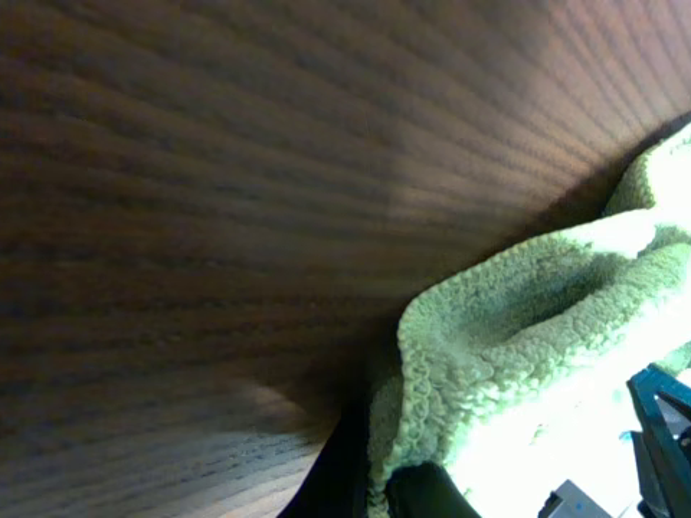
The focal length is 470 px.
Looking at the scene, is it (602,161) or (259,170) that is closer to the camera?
(259,170)

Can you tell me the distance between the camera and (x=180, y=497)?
0.246ft

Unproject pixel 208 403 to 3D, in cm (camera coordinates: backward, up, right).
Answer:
(-6.7, -2.1, -1.9)

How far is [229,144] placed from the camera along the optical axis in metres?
0.05

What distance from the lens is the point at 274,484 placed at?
93mm

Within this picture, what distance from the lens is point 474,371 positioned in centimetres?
8.6

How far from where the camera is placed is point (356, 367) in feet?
0.29

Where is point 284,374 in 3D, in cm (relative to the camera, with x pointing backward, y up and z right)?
(-7.6, -1.9, -1.0)

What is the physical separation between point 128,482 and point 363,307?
0.04 meters

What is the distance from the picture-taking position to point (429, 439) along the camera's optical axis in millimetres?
75

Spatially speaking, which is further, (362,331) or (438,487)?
(362,331)

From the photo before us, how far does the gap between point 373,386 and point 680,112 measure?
4.80 inches

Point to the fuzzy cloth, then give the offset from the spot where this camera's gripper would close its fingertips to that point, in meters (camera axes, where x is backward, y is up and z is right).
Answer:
(536,346), offset (0.001, 0.016, 0.035)

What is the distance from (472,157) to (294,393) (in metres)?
0.05

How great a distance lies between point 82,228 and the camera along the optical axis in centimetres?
4.3

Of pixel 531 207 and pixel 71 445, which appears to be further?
pixel 531 207

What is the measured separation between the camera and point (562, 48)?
75mm

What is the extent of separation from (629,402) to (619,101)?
20.1 centimetres
